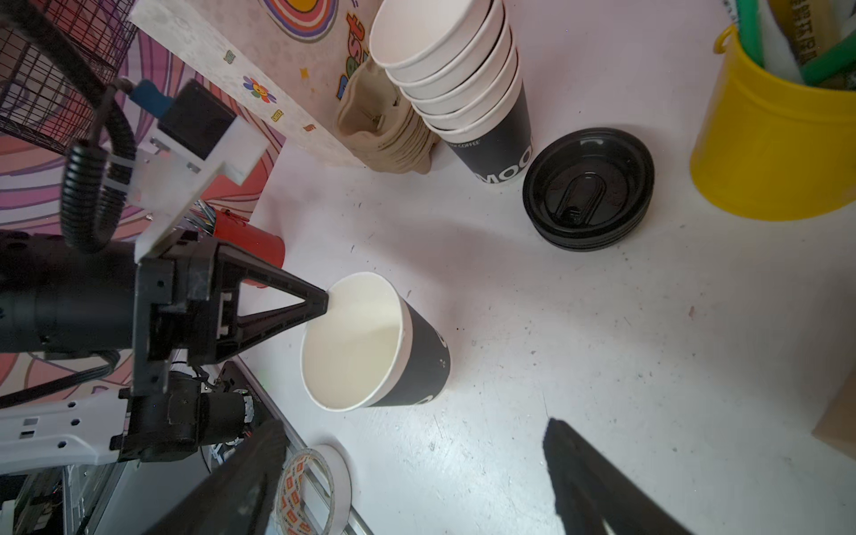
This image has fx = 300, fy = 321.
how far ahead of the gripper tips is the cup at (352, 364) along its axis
About 4.8 inches.
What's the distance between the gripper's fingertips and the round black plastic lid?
About 9.9 inches.
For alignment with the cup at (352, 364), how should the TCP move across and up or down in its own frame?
Left: 2.0 inches, down: 3.5 inches.
